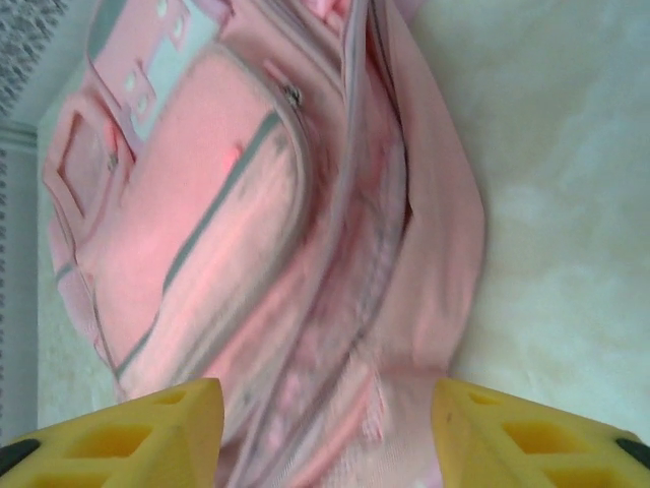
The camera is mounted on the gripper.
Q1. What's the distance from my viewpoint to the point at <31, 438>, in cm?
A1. Close to 6.5 centimeters.

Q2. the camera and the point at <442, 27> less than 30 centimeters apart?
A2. Yes

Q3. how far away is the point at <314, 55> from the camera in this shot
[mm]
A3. About 198 millimeters from the camera.

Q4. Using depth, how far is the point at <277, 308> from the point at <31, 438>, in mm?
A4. The distance is about 125 millimeters.

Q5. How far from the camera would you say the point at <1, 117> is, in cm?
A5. The camera is 69.7 centimeters from the point at <1, 117>.

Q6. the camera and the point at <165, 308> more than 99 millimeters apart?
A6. Yes

